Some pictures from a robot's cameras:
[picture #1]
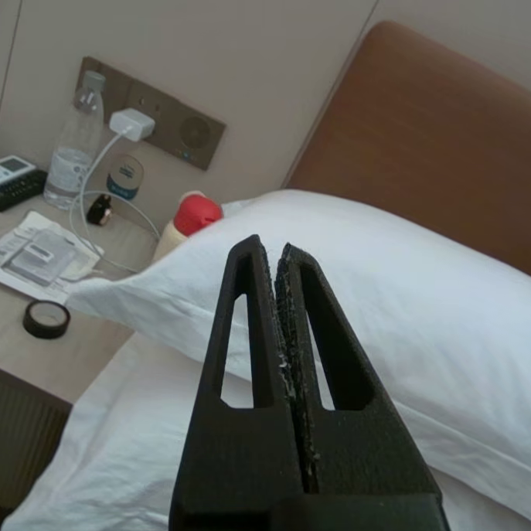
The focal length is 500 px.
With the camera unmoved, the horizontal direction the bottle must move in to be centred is right.
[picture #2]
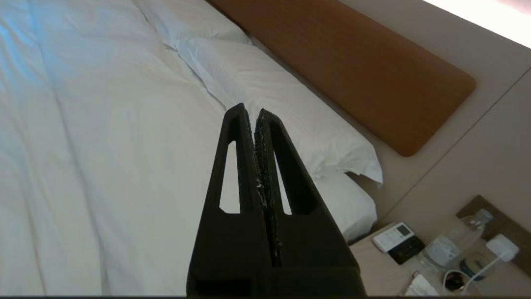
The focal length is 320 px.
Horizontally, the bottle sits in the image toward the right.
